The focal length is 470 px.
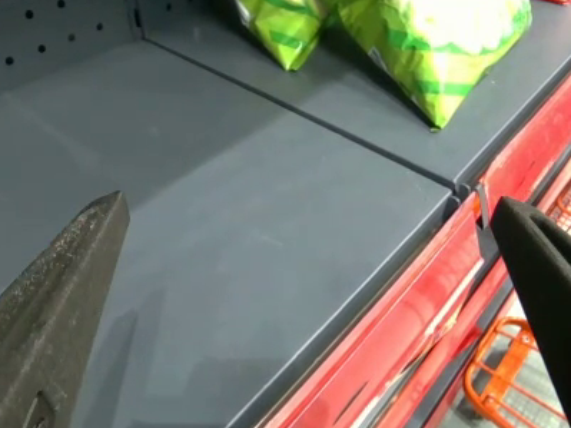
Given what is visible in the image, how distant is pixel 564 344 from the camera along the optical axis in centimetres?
9.1

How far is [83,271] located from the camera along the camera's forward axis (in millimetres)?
93

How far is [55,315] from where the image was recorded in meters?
0.080

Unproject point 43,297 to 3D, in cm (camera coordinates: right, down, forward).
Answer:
(-4.5, 1.5, 8.4)

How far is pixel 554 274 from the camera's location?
0.317ft

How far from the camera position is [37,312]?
80 millimetres

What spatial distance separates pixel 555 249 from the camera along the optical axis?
4.03 inches

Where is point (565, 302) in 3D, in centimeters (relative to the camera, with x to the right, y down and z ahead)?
(5.5, 1.8, 9.2)

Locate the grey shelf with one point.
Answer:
[231, 216]

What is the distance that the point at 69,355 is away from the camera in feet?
0.282

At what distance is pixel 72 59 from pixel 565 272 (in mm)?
330

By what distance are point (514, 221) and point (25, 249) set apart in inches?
7.68

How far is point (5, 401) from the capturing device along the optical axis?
0.065 meters
